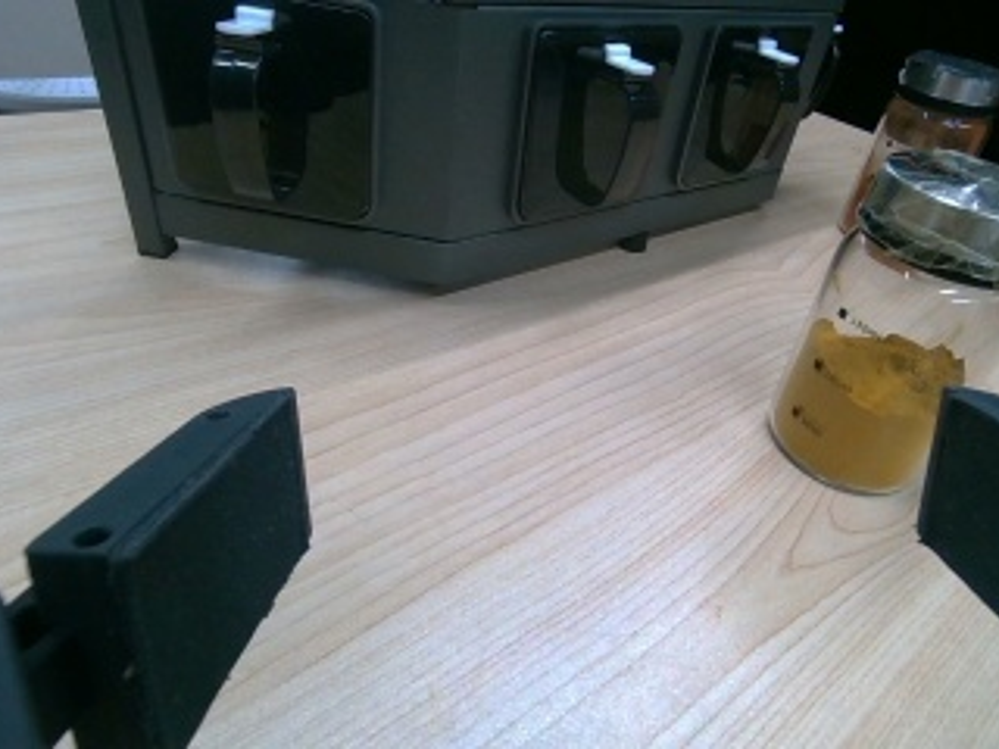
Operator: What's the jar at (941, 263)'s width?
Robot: Maybe 0.056 metres.
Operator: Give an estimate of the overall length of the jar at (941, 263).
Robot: I'd say 0.114 metres.
